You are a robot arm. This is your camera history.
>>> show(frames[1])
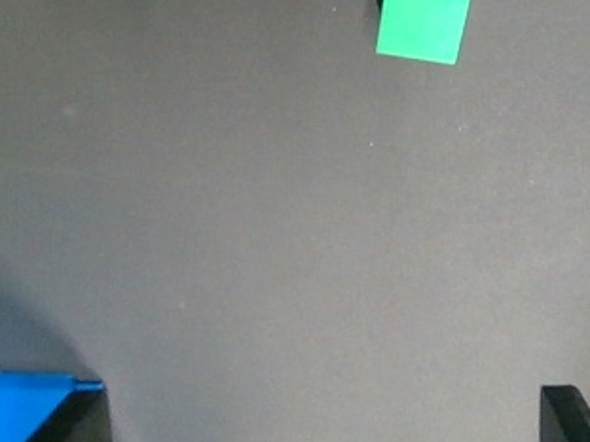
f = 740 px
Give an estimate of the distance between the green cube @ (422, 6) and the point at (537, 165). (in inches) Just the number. 5.1
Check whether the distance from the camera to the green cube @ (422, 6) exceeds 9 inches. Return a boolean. True
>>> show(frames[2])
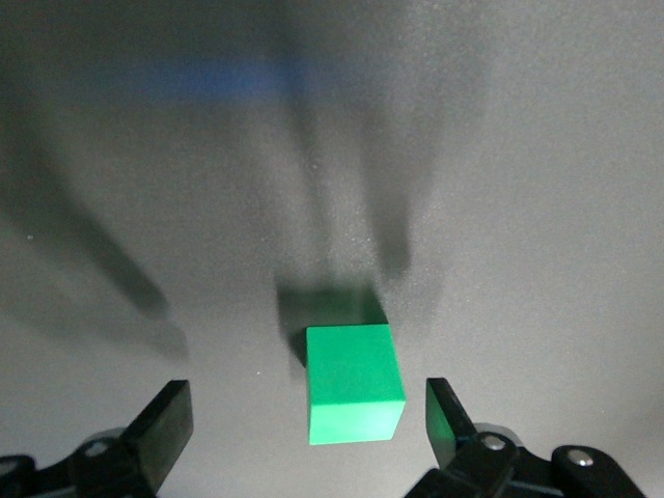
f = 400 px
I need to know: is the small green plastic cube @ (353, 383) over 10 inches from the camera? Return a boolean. False
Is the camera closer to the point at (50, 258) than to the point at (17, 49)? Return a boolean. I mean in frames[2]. False
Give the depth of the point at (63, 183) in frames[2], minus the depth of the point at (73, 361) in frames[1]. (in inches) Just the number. -17.8
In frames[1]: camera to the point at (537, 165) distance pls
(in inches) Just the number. 15.0
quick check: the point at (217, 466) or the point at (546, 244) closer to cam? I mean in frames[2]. point at (546, 244)
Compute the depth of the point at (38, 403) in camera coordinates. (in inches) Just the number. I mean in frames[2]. 7.3
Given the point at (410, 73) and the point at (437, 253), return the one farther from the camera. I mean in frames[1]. point at (437, 253)
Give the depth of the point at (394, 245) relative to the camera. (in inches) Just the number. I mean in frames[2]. 5.4
